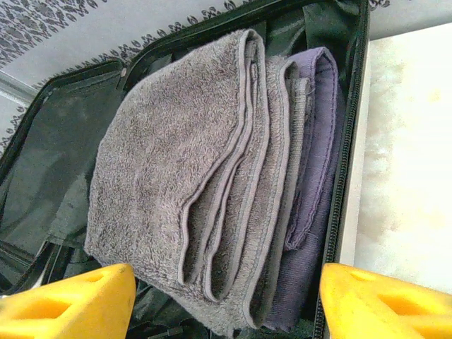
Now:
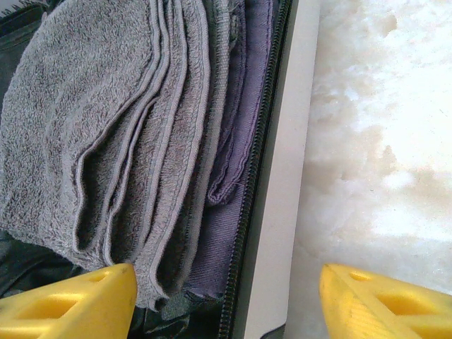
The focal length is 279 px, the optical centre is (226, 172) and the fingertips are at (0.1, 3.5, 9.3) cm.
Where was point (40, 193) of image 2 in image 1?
[128, 227]
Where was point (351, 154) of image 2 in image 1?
[399, 207]
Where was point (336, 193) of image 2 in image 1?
[386, 242]
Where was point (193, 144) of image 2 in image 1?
[275, 200]
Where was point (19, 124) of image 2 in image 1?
[113, 168]
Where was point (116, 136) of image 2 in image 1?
[209, 188]
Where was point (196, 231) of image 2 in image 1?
[276, 272]
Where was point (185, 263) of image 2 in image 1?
[267, 299]
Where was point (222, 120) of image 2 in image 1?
[297, 180]
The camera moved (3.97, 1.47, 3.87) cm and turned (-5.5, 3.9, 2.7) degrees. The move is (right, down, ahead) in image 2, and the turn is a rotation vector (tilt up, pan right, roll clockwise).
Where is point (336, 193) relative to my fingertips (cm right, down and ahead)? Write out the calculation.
Same point in image 1: (386, 242)
Lens distortion: small, but the parallax is too slight for a reliable depth
Estimated depth ≈ 21.5 cm
Right of the camera = (x − centre x) × depth / focal length = (336 − 226) × 21.5 / 279 = 8.5 cm
Down from the camera = (y − centre y) × depth / focal length = (193 − 172) × 21.5 / 279 = 1.6 cm
From the fingertips = (right, down, depth) − fingertips = (8.5, 1.6, 21.5) − (0.1, 3.5, 9.3) = (8.4, -1.9, 12.2) cm
If I closed now, would that point be between the fingertips? no
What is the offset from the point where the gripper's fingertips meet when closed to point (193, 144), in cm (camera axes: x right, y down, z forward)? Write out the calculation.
Same point in image 1: (275, 200)
Lens distortion: small
Corrected for the turn = (275, 200) rotated by (5.5, -3.9, -2.7) degrees = (256, 171)
Disparity in x = 256 − 193 = 63 px
Pixels from centre = 256 − 226 = 30 px
Depth = (focal length × move right − pixels from centre × move ahead) / disparity = (279 × 3.97 − 30 × 3.87) / 63 = (1107.63 − 116.1) / 63 = 991.53 / 63 = 15.7 cm
Right of the camera = (x − centre x) × depth / focal length = (193 − 226) × 15.7 / 279 = -1.9 cm
Down from the camera = (y − centre y) × depth / focal length = (144 − 172) × 15.7 / 279 = -1.6 cm
From the fingertips = (right, down, depth) − fingertips = (-1.9, -1.6, 15.7) − (0.1, 3.5, 9.3) = (-2.0, -5.1, 6.4) cm
If I closed now, would that point be between the fingertips? no
